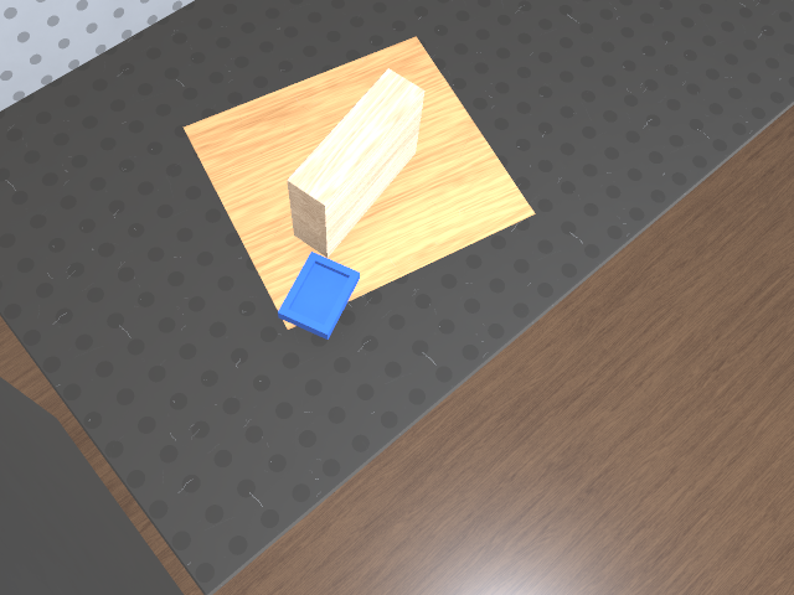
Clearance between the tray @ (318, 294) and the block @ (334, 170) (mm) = 7
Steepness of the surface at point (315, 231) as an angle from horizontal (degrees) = 90
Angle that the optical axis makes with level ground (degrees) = 67
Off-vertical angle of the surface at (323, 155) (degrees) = 90
